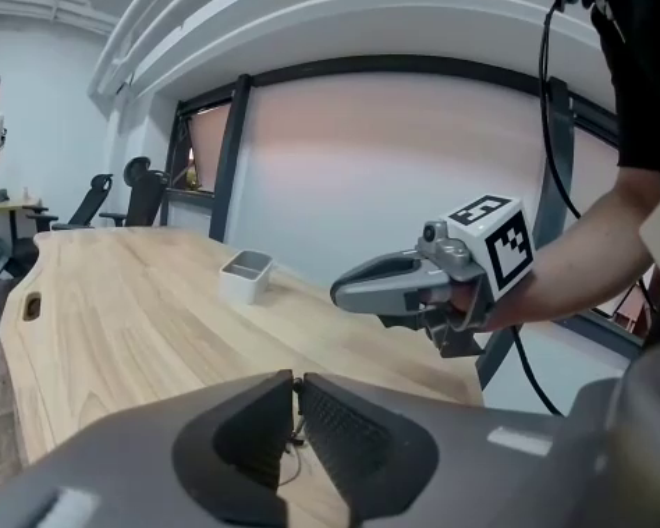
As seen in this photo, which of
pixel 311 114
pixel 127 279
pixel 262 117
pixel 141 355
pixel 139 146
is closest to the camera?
pixel 141 355

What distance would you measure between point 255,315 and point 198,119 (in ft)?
6.778

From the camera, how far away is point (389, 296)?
0.595ft

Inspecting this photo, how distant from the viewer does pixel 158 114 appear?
1298 mm

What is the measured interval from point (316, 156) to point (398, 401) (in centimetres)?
118.0

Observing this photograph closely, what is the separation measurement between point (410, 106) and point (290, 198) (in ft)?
2.546

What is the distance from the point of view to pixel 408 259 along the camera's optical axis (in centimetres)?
22.8

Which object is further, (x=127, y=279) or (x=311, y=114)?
(x=311, y=114)

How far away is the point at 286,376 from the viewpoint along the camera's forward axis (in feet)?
0.327

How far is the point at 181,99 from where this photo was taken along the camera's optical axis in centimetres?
137.7

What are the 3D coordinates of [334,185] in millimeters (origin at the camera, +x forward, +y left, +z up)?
(1048, -31, 399)

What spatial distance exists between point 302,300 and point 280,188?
868 millimetres

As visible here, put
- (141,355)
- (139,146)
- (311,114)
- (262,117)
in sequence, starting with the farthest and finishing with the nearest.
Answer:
(139,146), (262,117), (311,114), (141,355)

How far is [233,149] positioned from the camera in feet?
4.009

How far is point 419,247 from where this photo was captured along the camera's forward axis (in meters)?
0.239

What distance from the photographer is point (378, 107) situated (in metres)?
0.907

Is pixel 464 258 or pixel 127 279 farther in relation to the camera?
pixel 127 279

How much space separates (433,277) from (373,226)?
848 millimetres

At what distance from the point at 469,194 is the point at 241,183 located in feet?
4.289

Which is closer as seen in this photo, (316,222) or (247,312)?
(247,312)

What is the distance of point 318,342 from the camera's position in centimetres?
37.9

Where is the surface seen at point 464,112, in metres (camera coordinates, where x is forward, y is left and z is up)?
(0.758, -0.614, 0.662)

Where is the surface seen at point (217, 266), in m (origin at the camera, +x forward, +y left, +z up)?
(0.597, 0.349, -0.007)
